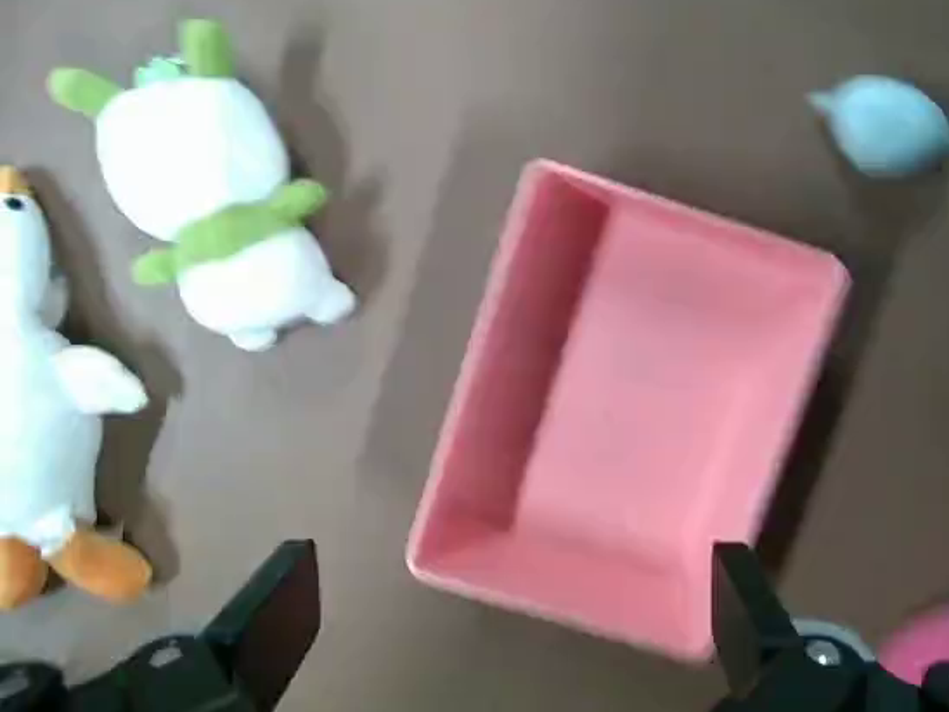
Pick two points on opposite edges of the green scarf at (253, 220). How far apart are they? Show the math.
True size: about 16.4 cm
Opposite edges: (133, 273), (325, 189)
Size in the image = sqrt((325 - 133)^2 + (273 - 189)^2) = 210 px
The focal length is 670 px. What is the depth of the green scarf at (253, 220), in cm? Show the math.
Depth = focal length * true size / size in the image = 670 * 16.4 / 210 = 52.3 cm
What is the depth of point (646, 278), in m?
0.57
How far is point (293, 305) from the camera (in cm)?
52.4
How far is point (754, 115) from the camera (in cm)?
56.7
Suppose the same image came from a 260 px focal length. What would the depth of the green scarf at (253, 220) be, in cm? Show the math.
Depth = focal length * true size / size in the image = 260 * 16.4 / 210 = 20.3 cm
